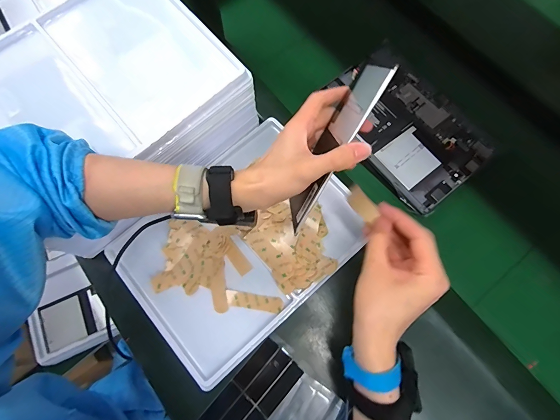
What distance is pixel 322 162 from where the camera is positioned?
281 mm

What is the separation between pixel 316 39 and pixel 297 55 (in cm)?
5.8

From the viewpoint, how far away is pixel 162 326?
428 mm

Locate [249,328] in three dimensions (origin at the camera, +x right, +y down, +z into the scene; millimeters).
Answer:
(-40, 157, 420)

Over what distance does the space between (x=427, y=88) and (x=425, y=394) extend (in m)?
0.445

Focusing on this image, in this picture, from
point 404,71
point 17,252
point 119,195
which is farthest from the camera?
point 404,71

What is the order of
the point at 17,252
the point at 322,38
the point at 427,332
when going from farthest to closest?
the point at 322,38 → the point at 427,332 → the point at 17,252

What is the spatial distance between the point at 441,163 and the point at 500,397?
0.316 metres

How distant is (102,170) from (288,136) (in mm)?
185

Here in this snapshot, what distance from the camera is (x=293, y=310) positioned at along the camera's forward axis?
432 mm

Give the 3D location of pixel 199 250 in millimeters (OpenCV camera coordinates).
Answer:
(-114, 58, 455)

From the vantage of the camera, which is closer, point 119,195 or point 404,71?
point 119,195

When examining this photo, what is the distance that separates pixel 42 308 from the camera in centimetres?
62.1

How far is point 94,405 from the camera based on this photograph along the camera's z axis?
0.372 meters

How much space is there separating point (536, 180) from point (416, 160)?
0.894 ft

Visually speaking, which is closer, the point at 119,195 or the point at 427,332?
the point at 119,195

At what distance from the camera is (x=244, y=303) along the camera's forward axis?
433 mm

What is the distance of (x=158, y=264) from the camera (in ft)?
1.463

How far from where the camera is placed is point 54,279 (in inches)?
25.24

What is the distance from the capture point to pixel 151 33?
0.422 m

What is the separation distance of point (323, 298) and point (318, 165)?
229 mm

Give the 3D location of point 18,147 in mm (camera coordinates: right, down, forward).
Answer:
(-231, -56, 282)

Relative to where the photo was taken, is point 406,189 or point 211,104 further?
point 406,189
